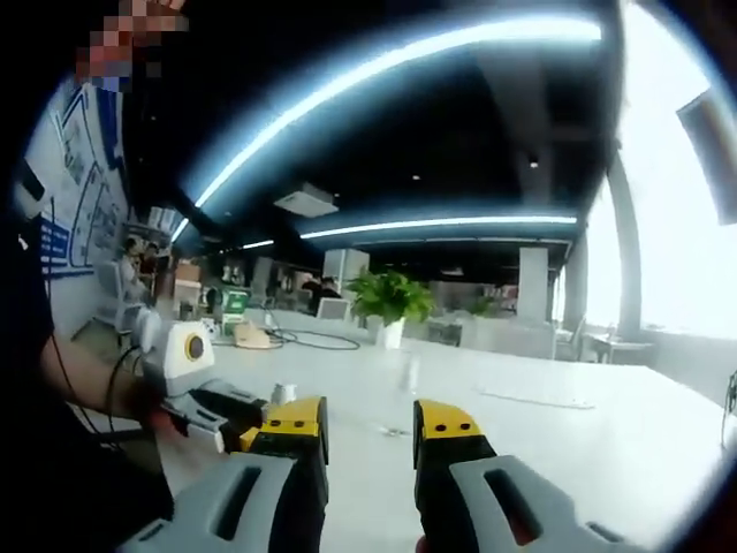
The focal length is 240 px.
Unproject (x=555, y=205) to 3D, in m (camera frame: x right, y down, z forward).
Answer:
(2.592, -1.171, 2.802)

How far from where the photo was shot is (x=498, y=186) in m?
2.803

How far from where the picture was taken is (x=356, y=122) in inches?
85.89

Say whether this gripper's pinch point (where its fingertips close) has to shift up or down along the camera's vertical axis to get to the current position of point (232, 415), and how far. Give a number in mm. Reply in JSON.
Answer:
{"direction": "down", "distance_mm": 67}

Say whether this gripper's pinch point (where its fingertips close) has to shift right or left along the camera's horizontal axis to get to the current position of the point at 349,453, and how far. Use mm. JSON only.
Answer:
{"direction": "left", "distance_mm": 48}

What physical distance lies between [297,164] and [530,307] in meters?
4.883

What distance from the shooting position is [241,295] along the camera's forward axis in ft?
2.376

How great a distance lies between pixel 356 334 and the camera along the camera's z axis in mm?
1235

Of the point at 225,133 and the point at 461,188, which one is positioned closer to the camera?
the point at 225,133

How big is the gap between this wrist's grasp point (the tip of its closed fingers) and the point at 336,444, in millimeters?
205

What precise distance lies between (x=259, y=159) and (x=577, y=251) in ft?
18.411

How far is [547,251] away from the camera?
4361 millimetres

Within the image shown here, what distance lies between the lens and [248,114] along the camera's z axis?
191.4 centimetres

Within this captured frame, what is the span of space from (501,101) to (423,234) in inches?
127.43

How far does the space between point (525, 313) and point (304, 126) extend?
4.929m

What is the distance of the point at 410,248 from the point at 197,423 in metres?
5.479

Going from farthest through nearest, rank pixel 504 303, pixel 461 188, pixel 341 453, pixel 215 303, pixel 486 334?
1. pixel 504 303
2. pixel 461 188
3. pixel 486 334
4. pixel 215 303
5. pixel 341 453

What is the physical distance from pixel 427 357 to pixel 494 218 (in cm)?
335.6

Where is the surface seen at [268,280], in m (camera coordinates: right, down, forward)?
(-2.511, -0.094, 5.117)

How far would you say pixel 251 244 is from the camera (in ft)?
16.395

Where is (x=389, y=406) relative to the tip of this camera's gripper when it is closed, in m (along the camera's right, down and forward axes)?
(0.006, 0.163, 0.275)

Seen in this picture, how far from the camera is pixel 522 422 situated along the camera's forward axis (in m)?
0.327

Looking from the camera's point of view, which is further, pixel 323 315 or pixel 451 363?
pixel 323 315

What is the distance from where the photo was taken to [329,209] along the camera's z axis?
3889 millimetres

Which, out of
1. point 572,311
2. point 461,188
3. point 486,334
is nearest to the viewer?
point 486,334

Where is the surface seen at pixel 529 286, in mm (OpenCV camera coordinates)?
(3064, 32, 4384)

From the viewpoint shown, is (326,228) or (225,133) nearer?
(225,133)
